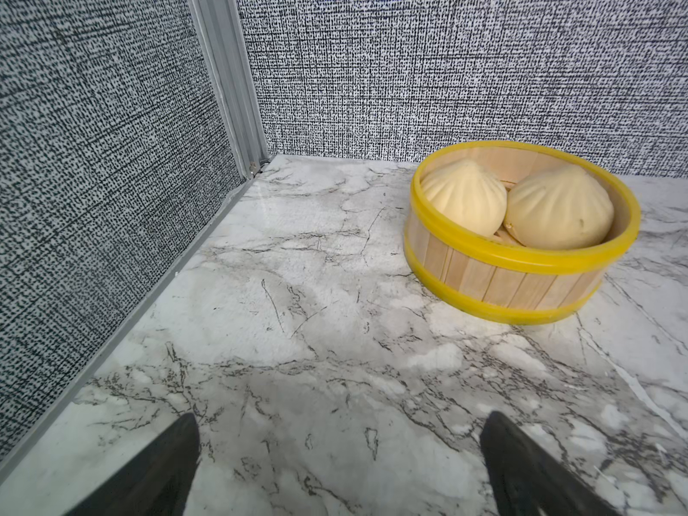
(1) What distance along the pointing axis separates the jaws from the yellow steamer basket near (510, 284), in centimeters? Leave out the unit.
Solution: 10.9
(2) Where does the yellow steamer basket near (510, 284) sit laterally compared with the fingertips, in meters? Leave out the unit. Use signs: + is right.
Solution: 0.120
